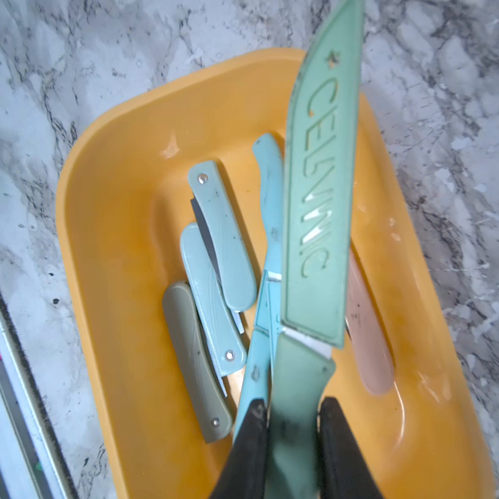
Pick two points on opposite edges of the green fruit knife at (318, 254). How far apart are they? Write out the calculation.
Real size ≈ 1.9 cm
Edge pixels: (283, 252), (347, 257)
Apparent size = √((347 - 283)² + (257 - 252)²) = 64 px
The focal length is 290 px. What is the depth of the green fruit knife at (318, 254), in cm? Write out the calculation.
Depth = focal length · real size / apparent size = 290 · 1.9 / 64 = 8.6 cm
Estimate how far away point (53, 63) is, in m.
0.22
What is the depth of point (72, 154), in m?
0.15
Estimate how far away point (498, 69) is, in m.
0.20
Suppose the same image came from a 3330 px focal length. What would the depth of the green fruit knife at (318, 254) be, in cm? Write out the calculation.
Depth = focal length · real size / apparent size = 3330 · 1.9 / 64 = 98.9 cm
